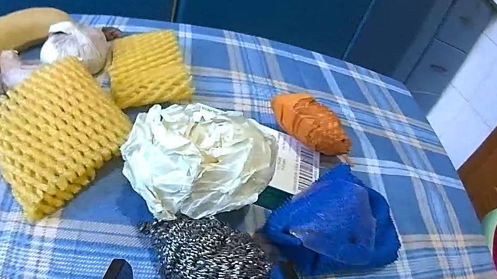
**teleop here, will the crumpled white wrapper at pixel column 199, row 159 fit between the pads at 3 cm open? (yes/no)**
no

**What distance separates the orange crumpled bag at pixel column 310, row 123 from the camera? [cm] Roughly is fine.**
I'd estimate 18 cm.

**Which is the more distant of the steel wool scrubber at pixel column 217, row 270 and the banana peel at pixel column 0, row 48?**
the banana peel

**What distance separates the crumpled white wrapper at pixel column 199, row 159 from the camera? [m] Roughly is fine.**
Depth: 0.12 m.

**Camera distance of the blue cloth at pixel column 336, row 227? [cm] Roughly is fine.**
Looks like 15 cm.

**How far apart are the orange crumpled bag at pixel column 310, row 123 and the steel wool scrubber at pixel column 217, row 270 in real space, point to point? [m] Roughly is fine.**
About 0.11 m.

